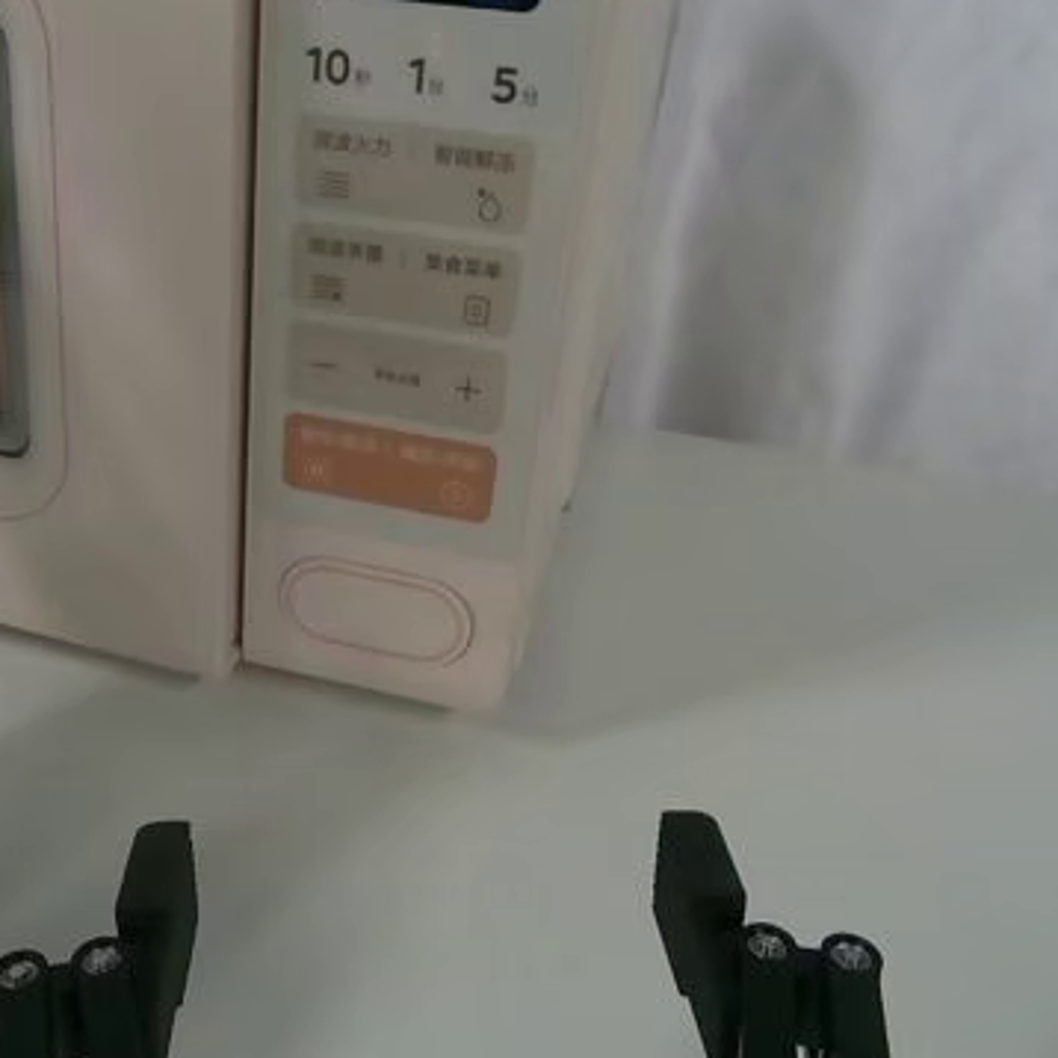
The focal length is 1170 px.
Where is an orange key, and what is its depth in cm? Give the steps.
Location: (388, 468)
Edge pixels: (284, 449), (493, 486)
Size in pixels = √((493 − 284)² + (486 − 449)²) = 212 px
Physical size ≈ 5.8 cm
Distance from the camera = focal length × physical size ÷ size in pixels = 1170 × 5.8 ÷ 212 = 32.0 cm
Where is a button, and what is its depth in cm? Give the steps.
Location: (379, 613)
Edge pixels: (277, 590), (472, 629)
Size in pixels = √((472 − 277)² + (629 − 590)²) = 199 px
Physical size ≈ 5.8 cm
Distance from the camera = focal length × physical size ÷ size in pixels = 1170 × 5.8 ÷ 199 = 34.1 cm
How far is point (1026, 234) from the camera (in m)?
0.577
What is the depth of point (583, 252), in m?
0.294
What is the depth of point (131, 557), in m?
0.353
